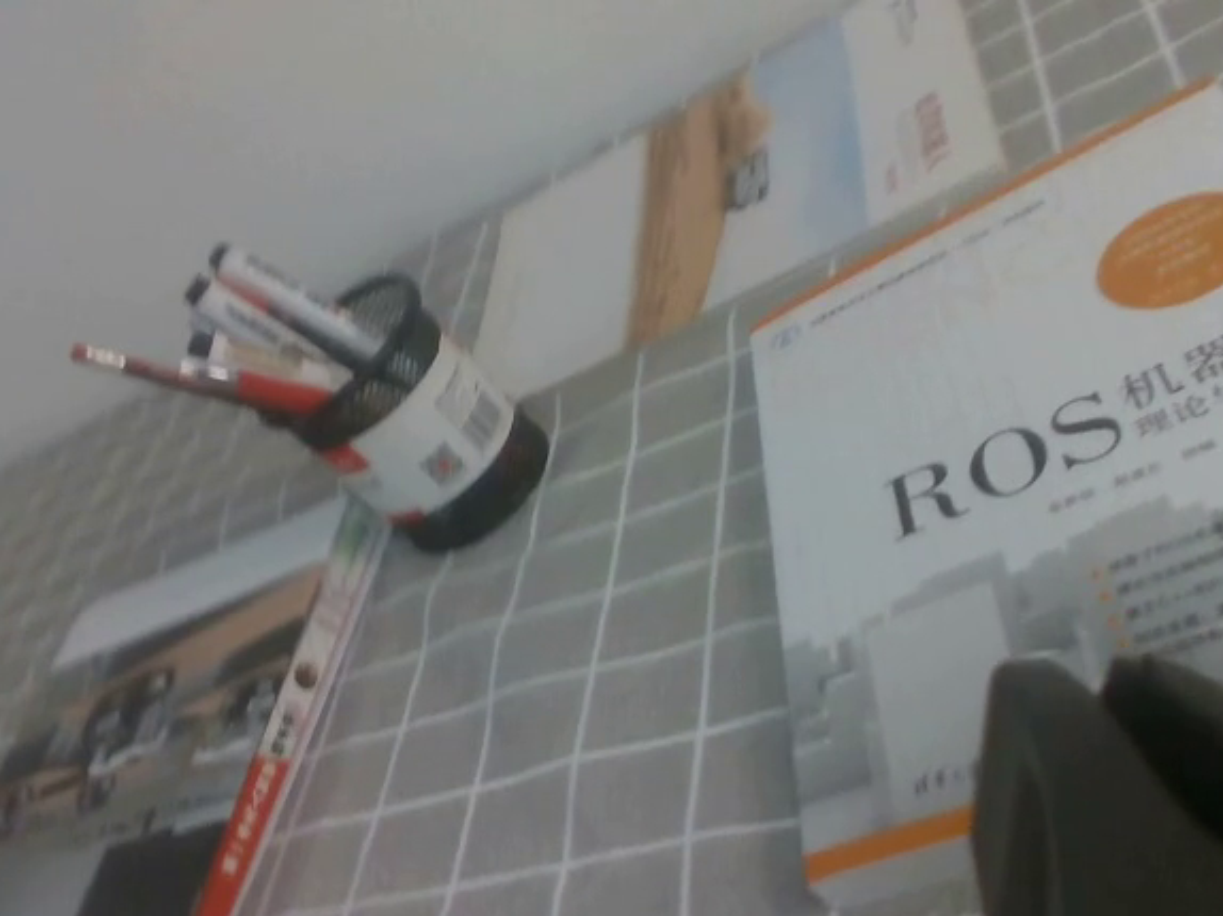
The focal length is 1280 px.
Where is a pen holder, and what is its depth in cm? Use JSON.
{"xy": [422, 437], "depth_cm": 53.2}
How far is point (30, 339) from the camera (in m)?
0.975
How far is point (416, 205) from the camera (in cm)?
83.6
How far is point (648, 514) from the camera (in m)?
0.503
